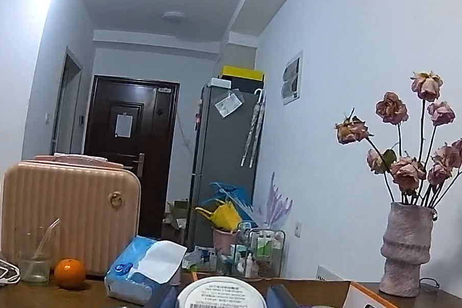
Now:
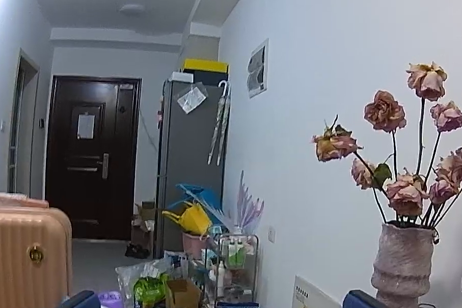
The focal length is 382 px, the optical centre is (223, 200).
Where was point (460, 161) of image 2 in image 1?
[452, 150]
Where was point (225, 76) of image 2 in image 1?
[261, 84]
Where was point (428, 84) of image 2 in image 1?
[426, 88]
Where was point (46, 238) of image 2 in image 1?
[125, 188]
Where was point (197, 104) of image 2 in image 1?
[234, 109]
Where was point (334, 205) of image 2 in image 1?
[355, 201]
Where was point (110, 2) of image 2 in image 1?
[154, 8]
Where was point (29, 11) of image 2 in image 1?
[76, 12]
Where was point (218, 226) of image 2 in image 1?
[248, 223]
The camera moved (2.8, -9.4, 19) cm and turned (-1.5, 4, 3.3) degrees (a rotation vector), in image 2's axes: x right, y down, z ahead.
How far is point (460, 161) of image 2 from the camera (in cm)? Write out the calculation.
Match in image 1: (452, 150)
Lens distortion: too large to triangulate
Depth ~ 61.5 cm
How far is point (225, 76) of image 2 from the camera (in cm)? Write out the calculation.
Match in image 1: (261, 84)
Lens distortion: too large to triangulate
Depth ~ 333.1 cm
